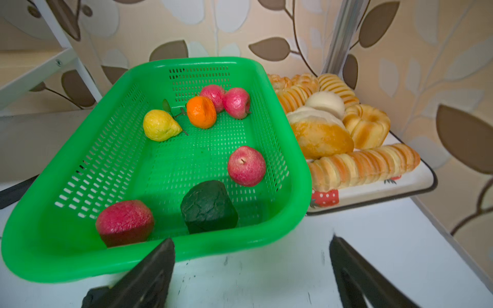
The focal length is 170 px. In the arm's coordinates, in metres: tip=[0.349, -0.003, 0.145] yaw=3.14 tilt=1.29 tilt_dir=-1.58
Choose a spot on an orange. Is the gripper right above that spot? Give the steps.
Orange: at (200, 112)
Going straight down, the gripper lands at: (249, 296)
Gap right in the picture ≈ -0.093 m
Gap up in the picture ≈ 0.250 m
Picture right, in the arm's axes = (cos(yaw), sin(yaw)) = (cos(3.14), sin(3.14)) = (-1.000, 0.002)
Picture up, in the arm's axes = (-sin(yaw), cos(yaw)) = (-0.002, -1.000)
Move = gap right * picture right + gap up * picture up = -0.093 * (-1.000, 0.002) + 0.250 * (-0.002, -1.000) = (0.092, -0.250) m
New position = tip + move = (0.349, -0.003) + (0.092, -0.250) = (0.441, -0.253) m
Length of the move = sqrt(0.092^2 + (-0.250)^2) = 0.266 m
Lined up (within 0.02 m)? 0.266 >= 0.02, so no
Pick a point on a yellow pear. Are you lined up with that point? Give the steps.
Yellow pear: at (160, 125)
Going straight down, the gripper lands at: (249, 296)
Gap right in the picture ≈ -0.159 m
Gap up in the picture ≈ 0.217 m
Picture right, in the arm's axes = (cos(yaw), sin(yaw)) = (cos(3.14), sin(3.14)) = (-1.000, 0.002)
Picture up, in the arm's axes = (-sin(yaw), cos(yaw)) = (-0.002, -1.000)
Move = gap right * picture right + gap up * picture up = -0.159 * (-1.000, 0.002) + 0.217 * (-0.002, -1.000) = (0.159, -0.217) m
New position = tip + move = (0.349, -0.003) + (0.159, -0.217) = (0.508, -0.220) m
Length of the move = sqrt(0.159^2 + (-0.217)^2) = 0.269 m
Lined up (within 0.02 m)? 0.269 >= 0.02, so no
